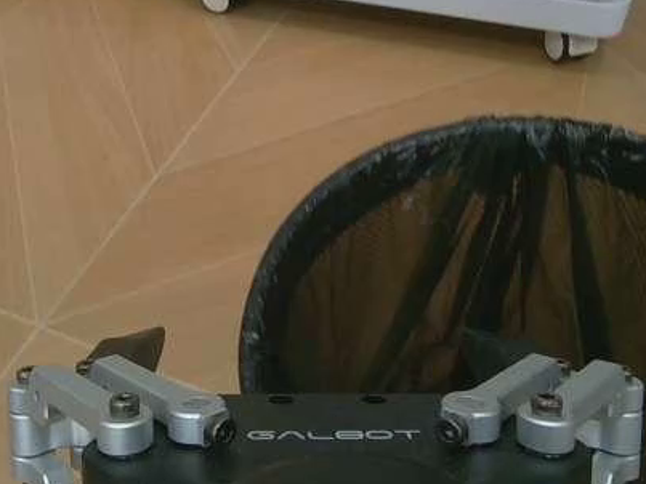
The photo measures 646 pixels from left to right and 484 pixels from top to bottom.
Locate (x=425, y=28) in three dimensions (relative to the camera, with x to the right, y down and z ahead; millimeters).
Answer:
(136, -284, 830)

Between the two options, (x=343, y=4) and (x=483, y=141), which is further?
(x=343, y=4)

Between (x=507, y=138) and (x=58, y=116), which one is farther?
(x=58, y=116)

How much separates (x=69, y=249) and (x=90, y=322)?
0.308ft

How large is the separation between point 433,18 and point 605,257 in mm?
598

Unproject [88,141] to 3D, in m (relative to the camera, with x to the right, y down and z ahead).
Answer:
(-0.269, -0.115, 0.705)

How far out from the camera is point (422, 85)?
753 millimetres

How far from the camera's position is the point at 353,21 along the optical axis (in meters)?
0.844

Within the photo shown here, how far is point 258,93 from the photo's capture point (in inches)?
29.51

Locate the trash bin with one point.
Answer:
(521,266)

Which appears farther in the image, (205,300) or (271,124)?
(271,124)

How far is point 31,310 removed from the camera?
561mm

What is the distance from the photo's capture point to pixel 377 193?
309 mm

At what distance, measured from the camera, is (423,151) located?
1.011 ft

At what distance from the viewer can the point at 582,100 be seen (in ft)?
2.385

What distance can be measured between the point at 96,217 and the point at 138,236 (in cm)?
5.5

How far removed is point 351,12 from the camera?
0.866 meters

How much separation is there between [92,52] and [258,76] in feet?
0.793
